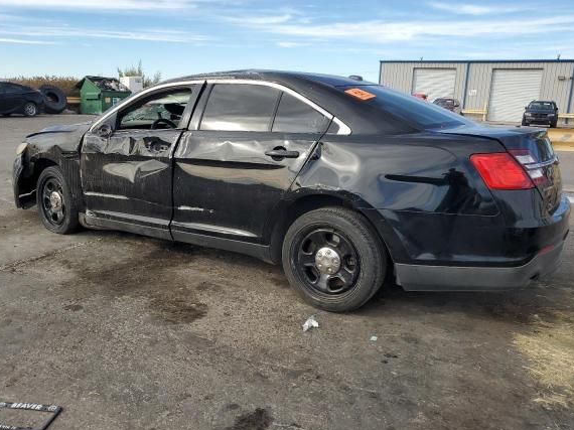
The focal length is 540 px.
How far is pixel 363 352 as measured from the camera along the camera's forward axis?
3.11 meters

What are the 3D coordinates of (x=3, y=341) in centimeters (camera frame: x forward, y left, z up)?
(314, 166, -74)

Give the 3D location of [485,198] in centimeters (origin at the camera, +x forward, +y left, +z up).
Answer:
(308, -114, 9)

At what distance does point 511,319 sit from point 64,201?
4.04 meters

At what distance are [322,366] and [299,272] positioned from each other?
86cm

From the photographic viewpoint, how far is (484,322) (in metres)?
3.56

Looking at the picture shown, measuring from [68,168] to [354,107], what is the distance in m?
2.89

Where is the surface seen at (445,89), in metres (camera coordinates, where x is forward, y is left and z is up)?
(42.35, -12.47, 9.90)

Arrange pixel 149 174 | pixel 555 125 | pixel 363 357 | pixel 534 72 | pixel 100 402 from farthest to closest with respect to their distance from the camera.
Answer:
pixel 534 72 > pixel 555 125 > pixel 149 174 > pixel 363 357 > pixel 100 402

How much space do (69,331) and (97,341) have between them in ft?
0.80

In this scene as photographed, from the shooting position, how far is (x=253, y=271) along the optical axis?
4447 millimetres

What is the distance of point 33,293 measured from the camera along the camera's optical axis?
3848 millimetres

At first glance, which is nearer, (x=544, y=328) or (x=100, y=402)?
(x=100, y=402)

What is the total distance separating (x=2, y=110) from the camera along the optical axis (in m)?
21.2

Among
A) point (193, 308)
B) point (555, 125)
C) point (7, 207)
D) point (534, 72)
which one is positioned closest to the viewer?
point (193, 308)

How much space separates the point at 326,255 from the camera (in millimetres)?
3573

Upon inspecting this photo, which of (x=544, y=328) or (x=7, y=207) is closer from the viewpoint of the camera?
(x=544, y=328)

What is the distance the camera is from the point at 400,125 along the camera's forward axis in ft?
11.3

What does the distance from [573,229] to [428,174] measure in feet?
11.9

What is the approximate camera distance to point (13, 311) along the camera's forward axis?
11.6ft

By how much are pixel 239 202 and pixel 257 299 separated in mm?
707

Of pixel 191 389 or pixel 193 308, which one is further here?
pixel 193 308

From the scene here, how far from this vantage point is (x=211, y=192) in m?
4.00
